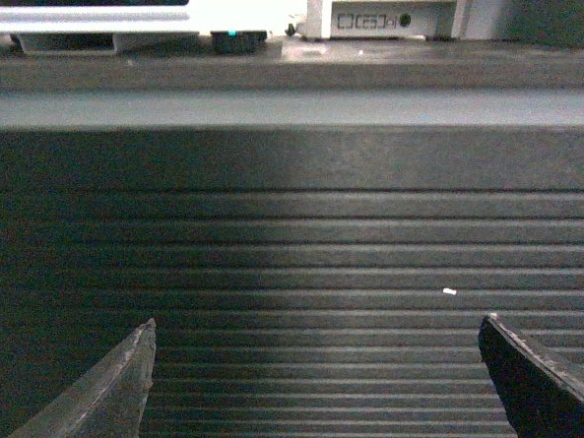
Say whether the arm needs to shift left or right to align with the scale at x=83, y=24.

Left.

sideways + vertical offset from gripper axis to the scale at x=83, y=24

Left by 147 mm, up by 64 mm.

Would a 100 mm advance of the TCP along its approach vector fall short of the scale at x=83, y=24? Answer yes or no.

Yes.

